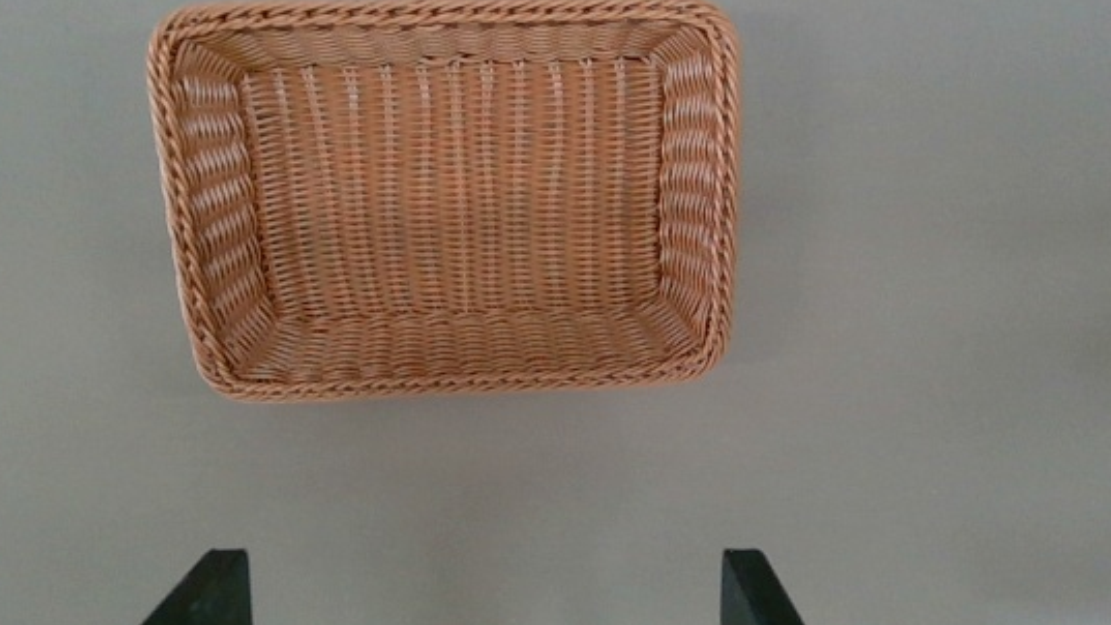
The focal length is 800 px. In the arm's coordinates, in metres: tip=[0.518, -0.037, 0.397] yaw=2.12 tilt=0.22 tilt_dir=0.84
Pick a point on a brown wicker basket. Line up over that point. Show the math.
Brown wicker basket: at (429, 193)
Where the gripper would land: (484, 182)
Error right in the picture ≈ -0.038 m
Error up in the picture ≈ -0.006 m
Picture right, in the arm's axes = (cos(yaw), sin(yaw)) = (cos(2.12), sin(2.12)) = (-0.522, 0.853)
Picture up, in the arm's axes = (-sin(yaw), cos(yaw)) = (-0.853, -0.522)
Move = error right × picture right + error up × picture up = -0.038 × (-0.522, 0.853) + (-0.006) × (-0.853, -0.522) = (0.025, -0.029) m
Target = tip + move = (0.518, -0.037) + (0.025, -0.029) = (0.543, -0.066) m
Distance to move = √(0.025² + (-0.029)²) = 0.038 m
Already lined up (within 0.02 m)? 0.038 ≥ 0.02, so no
